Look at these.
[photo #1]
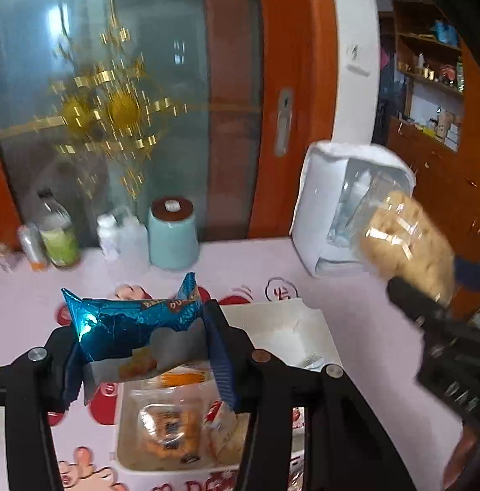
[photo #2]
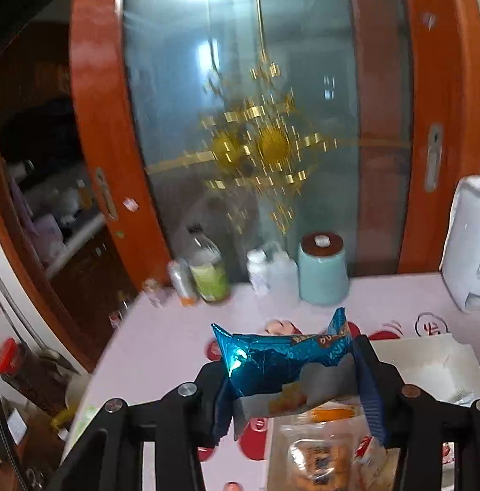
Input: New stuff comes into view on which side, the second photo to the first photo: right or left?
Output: right
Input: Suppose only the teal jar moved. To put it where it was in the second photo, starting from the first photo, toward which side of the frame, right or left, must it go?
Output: right
